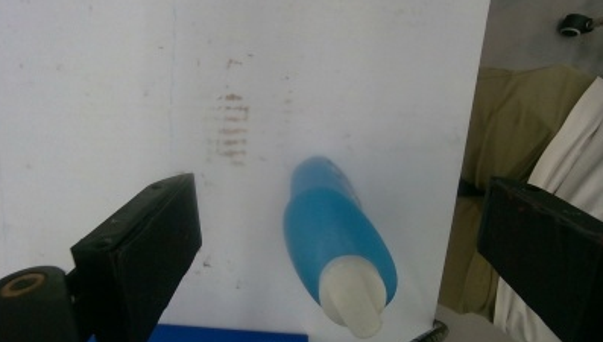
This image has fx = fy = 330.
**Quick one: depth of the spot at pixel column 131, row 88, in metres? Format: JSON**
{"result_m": 0.33}

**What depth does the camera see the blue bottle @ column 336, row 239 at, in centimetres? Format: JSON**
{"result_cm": 18}

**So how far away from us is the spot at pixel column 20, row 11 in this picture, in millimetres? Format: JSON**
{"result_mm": 320}

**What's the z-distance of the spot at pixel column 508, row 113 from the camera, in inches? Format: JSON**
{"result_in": 16}

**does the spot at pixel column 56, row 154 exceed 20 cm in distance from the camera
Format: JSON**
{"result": true}

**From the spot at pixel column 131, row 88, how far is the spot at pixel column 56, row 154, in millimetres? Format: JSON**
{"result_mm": 107}

